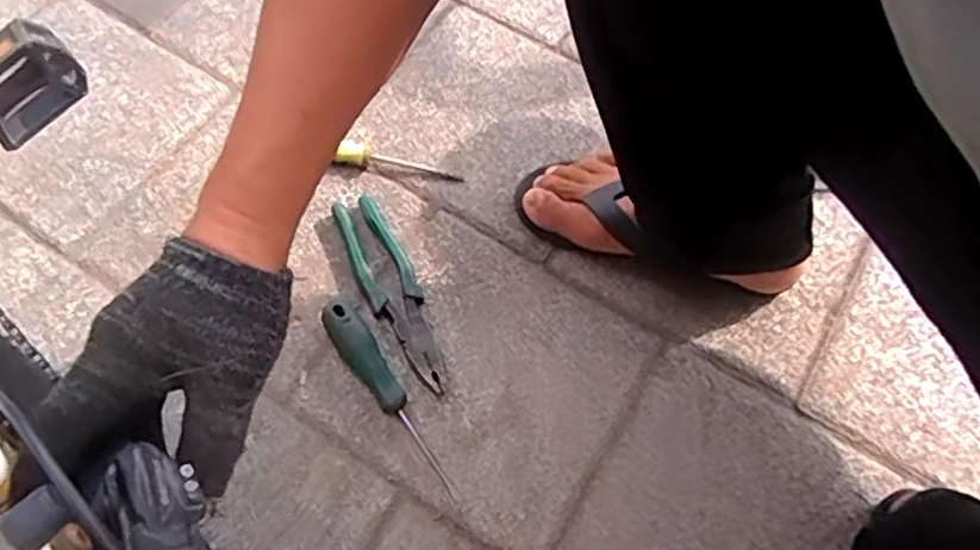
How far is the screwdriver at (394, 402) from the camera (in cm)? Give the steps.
Opposite edges: (330, 301), (455, 505)
Actual span across the view ≈ 20.4 cm
Span in pixels = √((455 - 330)² + (505 - 301)²) = 239 px
Focal length ≈ 750 px
Depth = focal length × actual span / span in pixels = 750 × 20.4 / 239 = 64.0 cm
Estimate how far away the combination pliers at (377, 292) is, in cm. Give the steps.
Opposite edges: (344, 202), (442, 396)
Actual span across the view ≈ 19.8 cm
Span in pixels = √((442 - 344)² + (396 - 202)²) = 217 px
Depth = focal length × actual span / span in pixels = 750 × 19.8 / 217 = 68.4 cm
